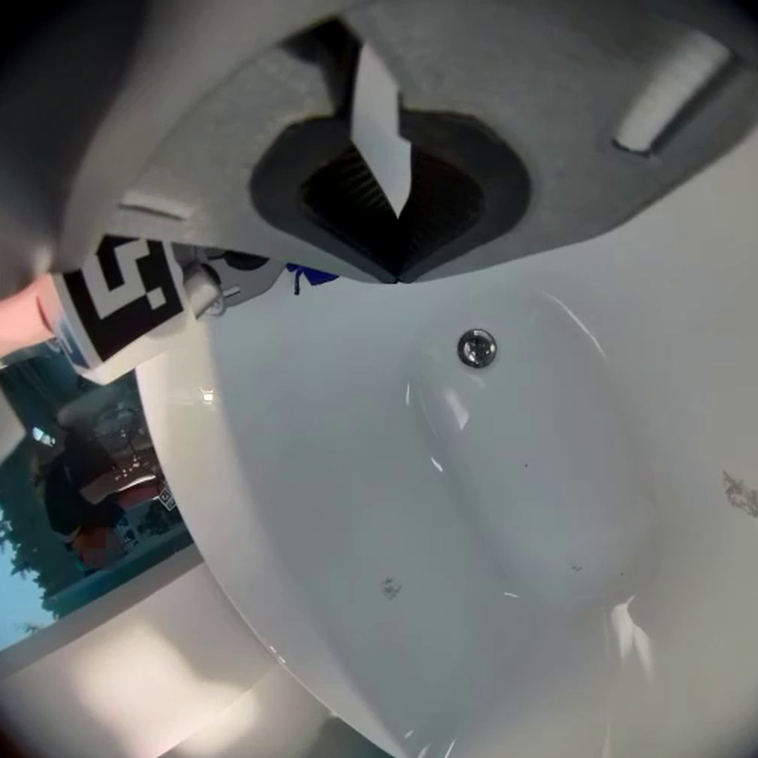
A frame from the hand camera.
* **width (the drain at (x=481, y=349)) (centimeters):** 7
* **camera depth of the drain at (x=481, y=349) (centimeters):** 37
